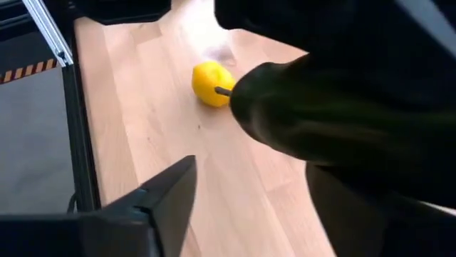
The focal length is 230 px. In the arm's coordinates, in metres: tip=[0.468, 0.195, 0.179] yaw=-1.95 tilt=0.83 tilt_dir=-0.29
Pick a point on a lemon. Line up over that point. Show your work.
Lemon: at (212, 76)
Going straight down, the gripper lands at: (251, 215)
Offset right in the picture ≈ -0.047 m
Offset up in the picture ≈ 0.176 m
Picture right, in the arm's axes = (cos(yaw), sin(yaw)) = (cos(-1.95), sin(-1.95)) = (-0.370, -0.929)
Picture up, in the arm's axes = (-sin(yaw), cos(yaw)) = (0.929, -0.370)
Move = offset right * picture right + offset up * picture up = -0.047 * (-0.370, -0.929) + 0.176 * (0.929, -0.370) = (0.181, -0.021) m
New position = tip + move = (0.468, 0.195) + (0.181, -0.021) = (0.649, 0.174) m
Length of the move = sqrt(0.181^2 + (-0.021)^2) = 0.182 m
Lined up already (within 0.02 m)? 0.182 >= 0.02, so no
